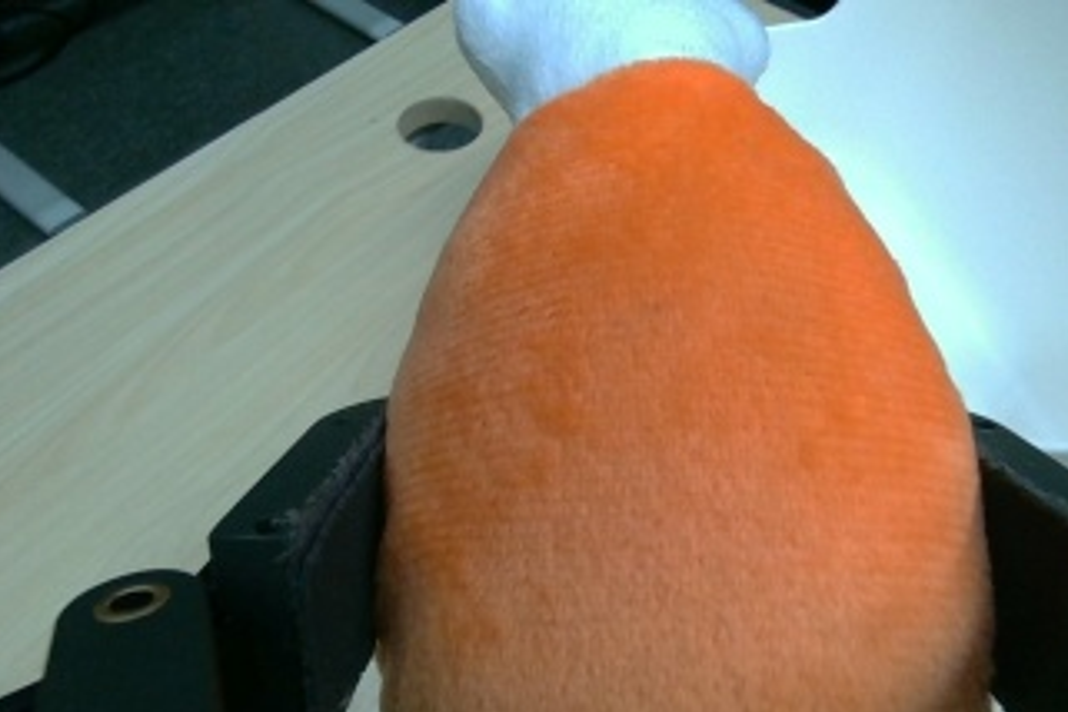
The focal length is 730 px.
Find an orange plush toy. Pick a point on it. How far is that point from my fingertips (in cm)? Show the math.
Where the fingertips would meet: at (647, 447), depth ≈ 11.4 cm
Orange plush toy: at (687, 603), depth ≈ 6.2 cm
Ahead = object depth − fingertip depth = 6.2 − 11.4 = -5.2 cm
Right of the fingertips ≈ -0.1 cm
Down from the fingertips ≈ 1.0 cm
Total distance = √(ahead² + right² + down²) = √((-5.2)² + (-0.1)² + 1.0²) = 5.3 cm
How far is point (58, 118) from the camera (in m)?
1.30
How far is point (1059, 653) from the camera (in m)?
0.07
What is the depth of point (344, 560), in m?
0.07
